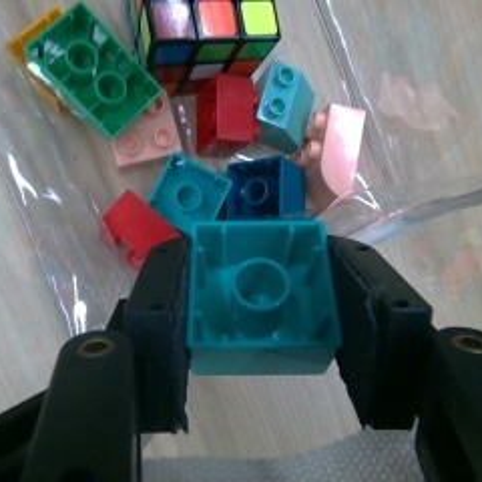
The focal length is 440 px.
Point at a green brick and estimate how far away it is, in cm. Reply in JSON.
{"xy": [95, 65], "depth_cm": 17.9}
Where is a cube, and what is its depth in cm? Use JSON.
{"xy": [203, 31], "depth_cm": 17.4}
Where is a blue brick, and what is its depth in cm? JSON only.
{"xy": [266, 185], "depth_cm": 21.2}
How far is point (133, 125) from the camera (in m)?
0.20
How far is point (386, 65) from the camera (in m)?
0.26
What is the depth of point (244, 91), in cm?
20.8
